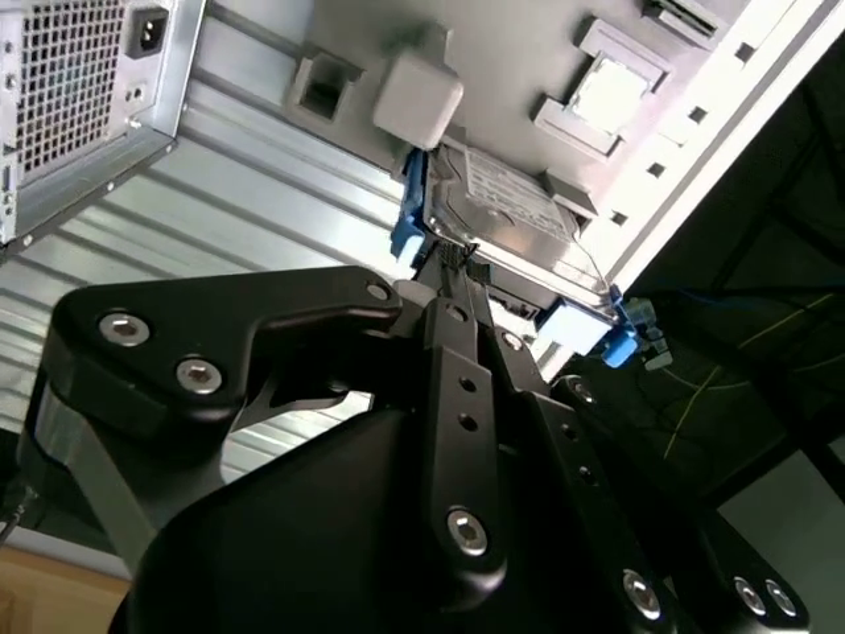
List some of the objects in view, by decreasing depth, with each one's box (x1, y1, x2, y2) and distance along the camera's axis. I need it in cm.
metal power supply: [0, 0, 205, 255], 25.0 cm
blue drive bracket: [602, 284, 639, 369], 22.6 cm
blue drive bracket: [391, 149, 428, 267], 20.3 cm

